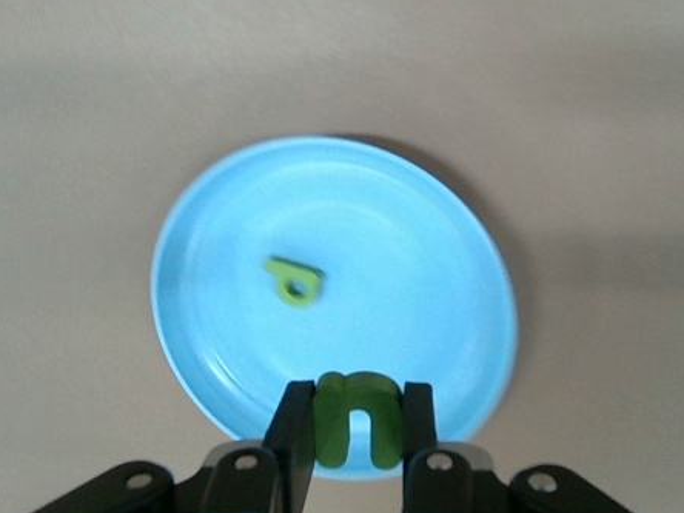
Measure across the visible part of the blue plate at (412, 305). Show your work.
Real span ~ 19.5 cm
Edge pixels: (151, 287), (512, 289)
Span in pixels = sqrt((512 - 151)**2 + (289 - 287)**2) = 361 px
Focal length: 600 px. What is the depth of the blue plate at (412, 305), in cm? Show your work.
Depth = focal length * real span / span in pixels = 600 * 19.5 / 361 = 32.4 cm
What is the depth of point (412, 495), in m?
0.107
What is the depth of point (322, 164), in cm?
31.2
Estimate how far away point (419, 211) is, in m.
0.313
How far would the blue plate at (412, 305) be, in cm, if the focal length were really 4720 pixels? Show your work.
Depth = focal length * real span / span in pixels = 4720 * 19.5 / 361 = 255.0 cm
